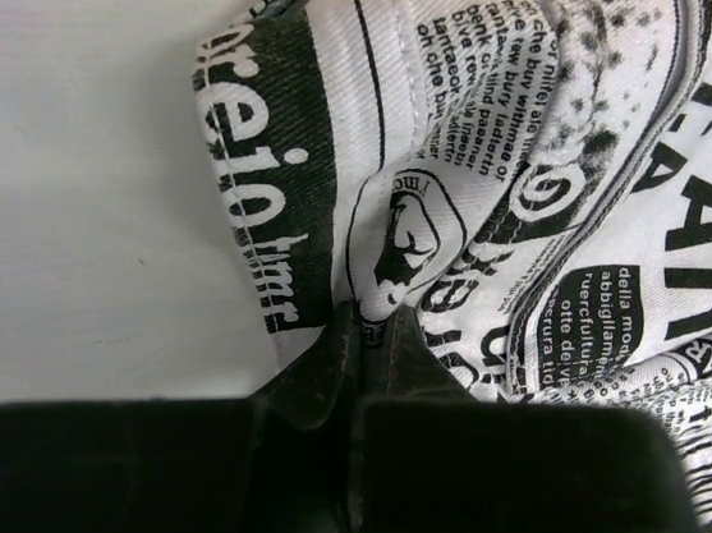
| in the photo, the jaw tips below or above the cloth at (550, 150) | below |
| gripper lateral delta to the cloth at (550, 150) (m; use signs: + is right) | 0.040 |
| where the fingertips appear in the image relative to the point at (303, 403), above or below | above |
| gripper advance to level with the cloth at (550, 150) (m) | 0.012 |
